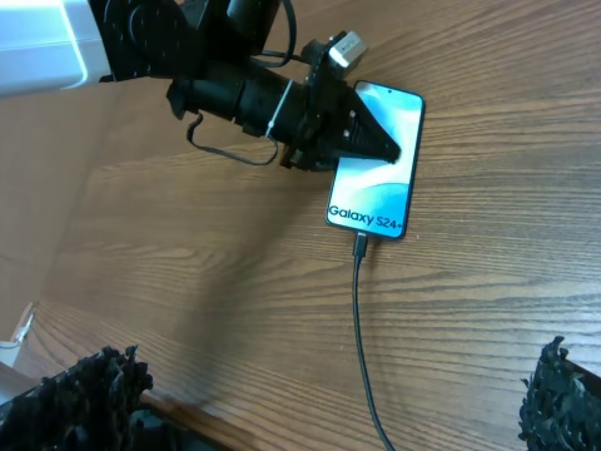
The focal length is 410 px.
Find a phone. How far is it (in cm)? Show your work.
Position in the image: (372, 183)
Endpoints: (363, 232), (395, 89)
Apparent span = √((395 - 363)² + (232 - 89)²) = 147 px
Actual span ≈ 15.1 cm
Distance = focal length · actual span / apparent span = 410 · 15.1 / 147 = 42.1 cm
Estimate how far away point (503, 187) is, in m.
0.346
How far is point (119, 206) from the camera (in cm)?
74.5
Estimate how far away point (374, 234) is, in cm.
38.7
